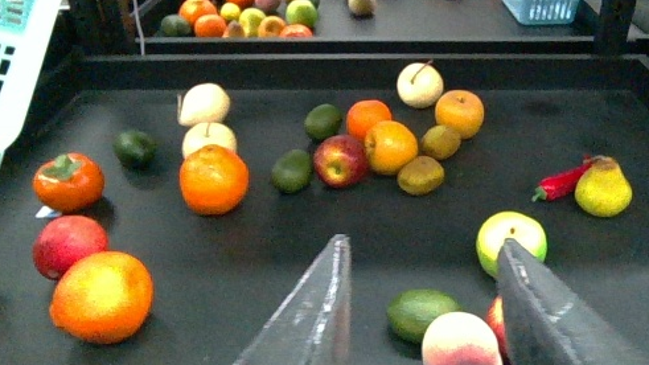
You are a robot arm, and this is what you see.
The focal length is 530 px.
Forward distance along the approach axis, fingertips to the peach at 459,343? 258mm
Which side would I find the peach at 459,343 on relative to my fingers, left or right? Right
According to the camera on the gripper, do we move up or down to point at the peach at 459,343? Down
